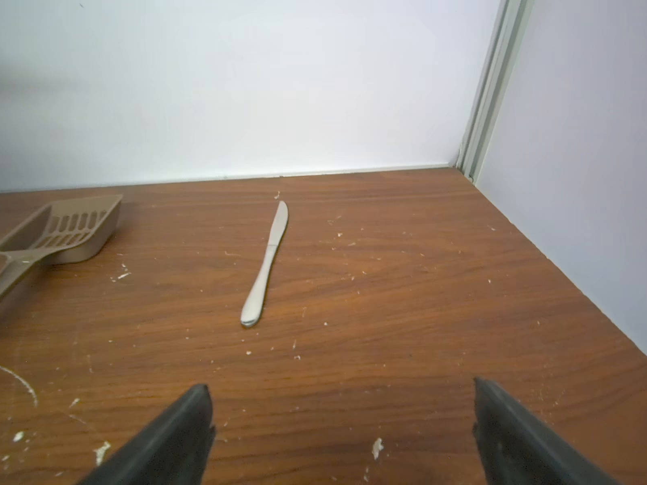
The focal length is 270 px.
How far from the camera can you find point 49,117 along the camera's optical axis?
0.427m

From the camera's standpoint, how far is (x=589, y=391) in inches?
8.39

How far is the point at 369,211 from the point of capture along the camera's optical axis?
0.426 meters

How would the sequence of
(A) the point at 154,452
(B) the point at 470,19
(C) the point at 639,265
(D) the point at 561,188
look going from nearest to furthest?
1. (A) the point at 154,452
2. (C) the point at 639,265
3. (D) the point at 561,188
4. (B) the point at 470,19

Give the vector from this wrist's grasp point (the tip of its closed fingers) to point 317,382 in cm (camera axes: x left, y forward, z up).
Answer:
(0.6, 12.0, -5.3)

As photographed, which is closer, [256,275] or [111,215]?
[256,275]

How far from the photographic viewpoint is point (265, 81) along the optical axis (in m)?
0.441

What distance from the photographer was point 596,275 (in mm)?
332

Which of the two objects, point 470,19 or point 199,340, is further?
point 470,19

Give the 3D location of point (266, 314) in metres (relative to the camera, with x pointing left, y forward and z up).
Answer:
(0.055, 0.265, -0.065)

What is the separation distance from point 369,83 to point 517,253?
0.337 m

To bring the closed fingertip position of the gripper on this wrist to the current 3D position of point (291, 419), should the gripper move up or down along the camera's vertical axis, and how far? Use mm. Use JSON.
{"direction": "down", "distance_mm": 67}

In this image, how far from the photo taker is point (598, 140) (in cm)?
31.8

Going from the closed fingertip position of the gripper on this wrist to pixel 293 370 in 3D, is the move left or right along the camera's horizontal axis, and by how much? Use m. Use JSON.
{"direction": "left", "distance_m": 0.025}

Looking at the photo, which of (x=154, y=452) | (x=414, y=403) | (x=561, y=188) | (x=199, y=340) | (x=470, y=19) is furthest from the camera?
(x=470, y=19)

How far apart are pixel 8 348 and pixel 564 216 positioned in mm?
619

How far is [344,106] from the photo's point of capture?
18.75 inches

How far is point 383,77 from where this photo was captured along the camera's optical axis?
1.515 feet

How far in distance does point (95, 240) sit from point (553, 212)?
0.603 metres

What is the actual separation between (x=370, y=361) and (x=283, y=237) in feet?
0.624

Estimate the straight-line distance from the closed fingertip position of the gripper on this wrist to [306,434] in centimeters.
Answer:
11.8

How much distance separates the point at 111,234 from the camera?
36.9 cm

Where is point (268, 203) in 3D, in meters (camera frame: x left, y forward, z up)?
(0.090, 0.445, 0.059)

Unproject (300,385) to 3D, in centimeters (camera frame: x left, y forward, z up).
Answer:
(1.8, 21.3, -10.4)

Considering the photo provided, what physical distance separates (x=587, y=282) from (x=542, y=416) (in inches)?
9.41

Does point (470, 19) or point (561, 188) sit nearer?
point (561, 188)

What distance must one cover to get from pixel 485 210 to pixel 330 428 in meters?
0.401
